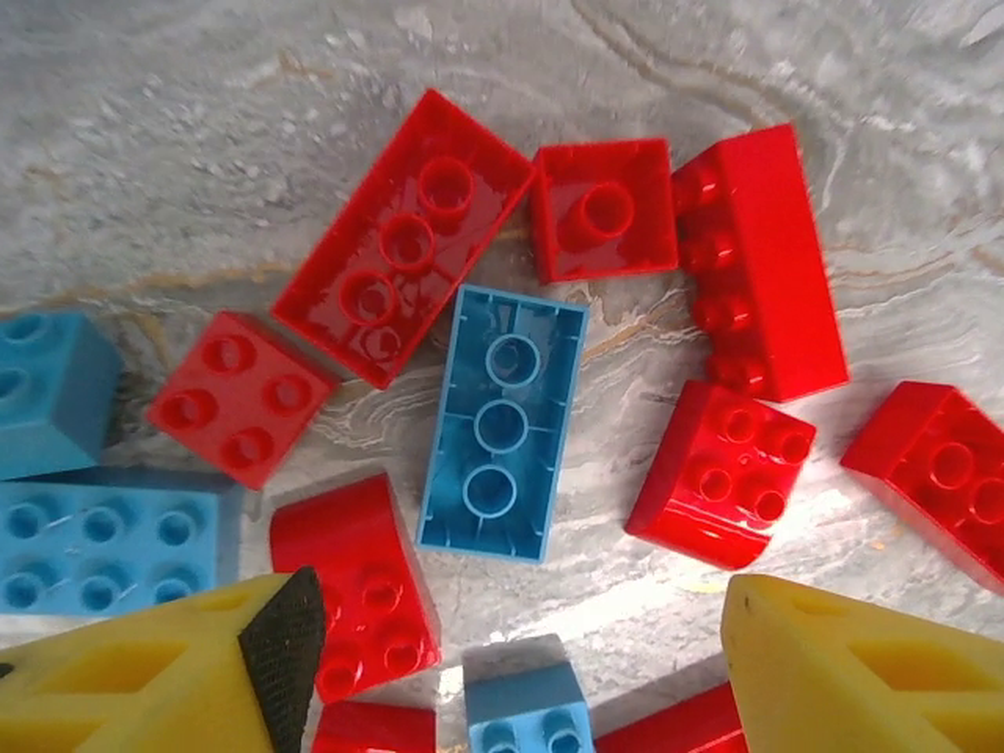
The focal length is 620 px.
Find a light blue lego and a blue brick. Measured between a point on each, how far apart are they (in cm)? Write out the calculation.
Light blue lego: at (518, 344), depth ≈ 15.0 cm
Blue brick: at (60, 369), depth ≈ 13.3 cm
Gap in the image plane ≈ 10.0 cm
Depth gap = 15.0 - 13.3 = 1.7 cm
Total distance = sqrt(gap in the image plane^2 + depth gap^2) = sqrt(10.0^2 + 1.7^2) = 10.1 cm
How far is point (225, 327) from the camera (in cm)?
14.3
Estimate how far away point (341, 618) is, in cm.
15.1
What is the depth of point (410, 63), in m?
0.161
